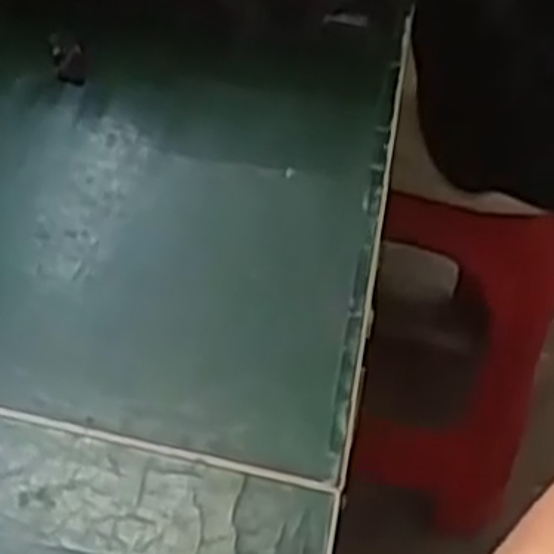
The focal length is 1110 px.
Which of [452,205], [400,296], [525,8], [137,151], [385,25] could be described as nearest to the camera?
[137,151]

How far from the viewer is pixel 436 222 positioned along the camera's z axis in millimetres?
980

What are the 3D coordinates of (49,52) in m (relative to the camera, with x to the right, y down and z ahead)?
(-0.102, -0.101, 0.494)

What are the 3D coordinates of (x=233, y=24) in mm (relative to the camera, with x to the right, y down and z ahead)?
(-20, -114, 504)

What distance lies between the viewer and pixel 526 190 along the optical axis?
92.4 centimetres

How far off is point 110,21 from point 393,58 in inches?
5.18

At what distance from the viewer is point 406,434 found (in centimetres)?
116.1

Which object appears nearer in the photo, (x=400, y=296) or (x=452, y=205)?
(x=452, y=205)

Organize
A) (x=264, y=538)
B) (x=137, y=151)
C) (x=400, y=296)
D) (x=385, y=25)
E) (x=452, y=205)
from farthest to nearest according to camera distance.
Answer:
(x=400, y=296) → (x=452, y=205) → (x=385, y=25) → (x=137, y=151) → (x=264, y=538)

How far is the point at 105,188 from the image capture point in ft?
1.436

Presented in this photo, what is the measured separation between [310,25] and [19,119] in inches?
5.53

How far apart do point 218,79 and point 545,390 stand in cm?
95.1

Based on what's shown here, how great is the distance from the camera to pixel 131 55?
0.503m

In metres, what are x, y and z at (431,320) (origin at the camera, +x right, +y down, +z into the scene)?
(0.212, 0.060, 1.555)

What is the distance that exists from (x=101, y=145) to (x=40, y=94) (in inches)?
1.70

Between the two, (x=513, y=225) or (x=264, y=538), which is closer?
(x=264, y=538)

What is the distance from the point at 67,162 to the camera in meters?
0.443

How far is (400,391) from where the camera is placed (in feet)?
4.881

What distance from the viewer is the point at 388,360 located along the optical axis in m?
1.463

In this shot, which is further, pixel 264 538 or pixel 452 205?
pixel 452 205

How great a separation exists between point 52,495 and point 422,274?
1182 mm

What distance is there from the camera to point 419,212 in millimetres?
976

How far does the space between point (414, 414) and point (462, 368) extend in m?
0.089
